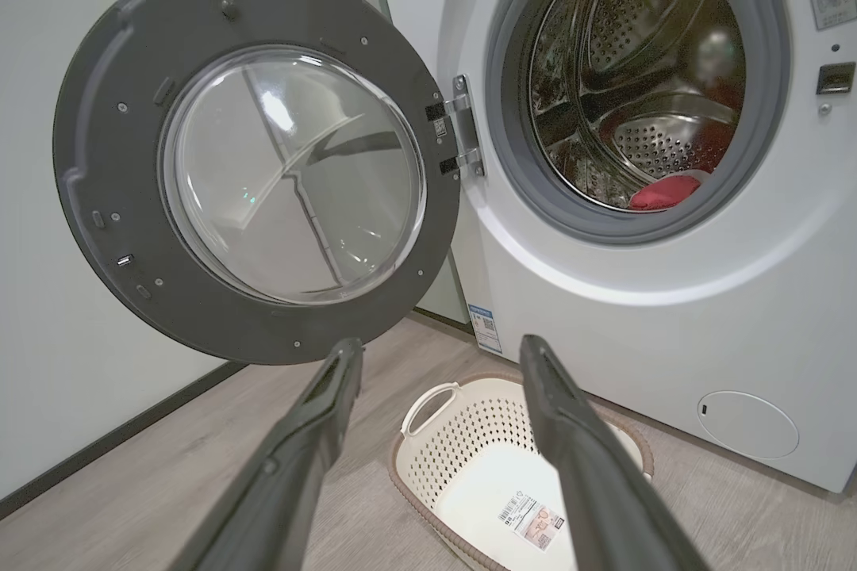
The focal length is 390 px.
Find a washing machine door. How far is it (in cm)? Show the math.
Location: (255, 182)
Edges: (56, 182), (458, 182)
Size in pixels = 458 - 56 = 402 px
Physical size ≈ 46.7 cm
Distance = focal length * physical size / size in pixels = 390 * 46.7 / 402 = 45.3 cm
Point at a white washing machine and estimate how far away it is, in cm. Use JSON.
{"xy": [724, 317], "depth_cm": 44.2}
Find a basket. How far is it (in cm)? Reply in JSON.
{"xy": [486, 469], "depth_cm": 62.8}
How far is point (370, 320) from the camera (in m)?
0.581
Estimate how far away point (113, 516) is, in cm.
75.9
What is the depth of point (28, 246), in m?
0.790
